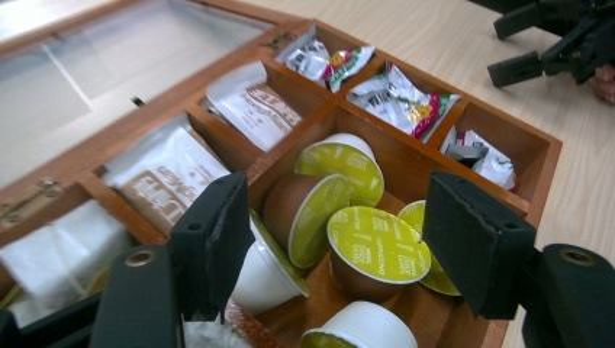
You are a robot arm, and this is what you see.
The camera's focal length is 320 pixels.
Find the depth of the green-lidded capsule seen at (377,241). Answer in centimetres. The camera is 15.5 cm from the green-lidded capsule seen at (377,241).
What depth would a depth sensor at the camera report for the point at (592,84)? Answer in centimetres. Around 31.3 cm.
Please determine how far apart the green-lidded capsule seen at (377,241) and the point at (592,84) are. Answer in centimetres. About 32.1 cm apart.
